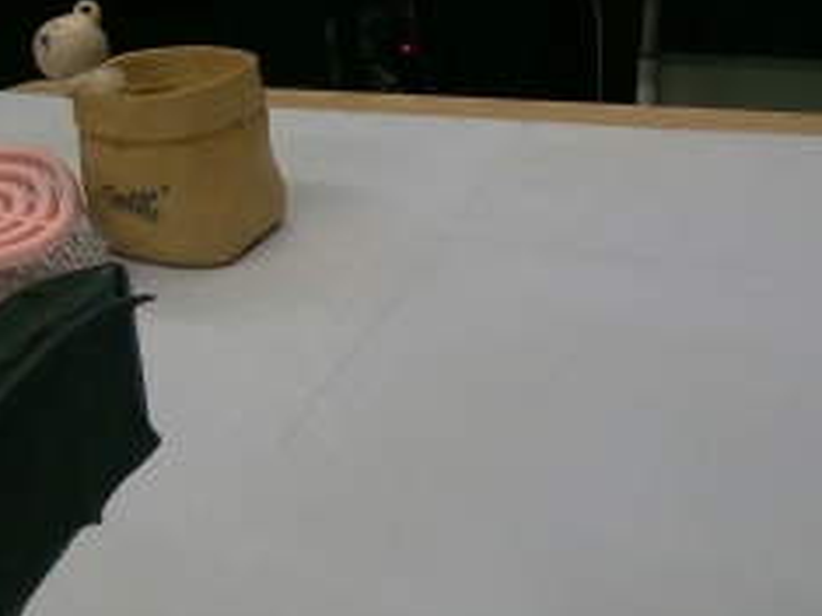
> Say someone nudges the pouch near (180, 173) straight toward the middle of the picture. Would it slide right or left?
[a] right [b] left
[a]
> Does dragging the pouch near (180, 173) leftward take it away from the middle of the image?
[a] yes [b] no
[a]
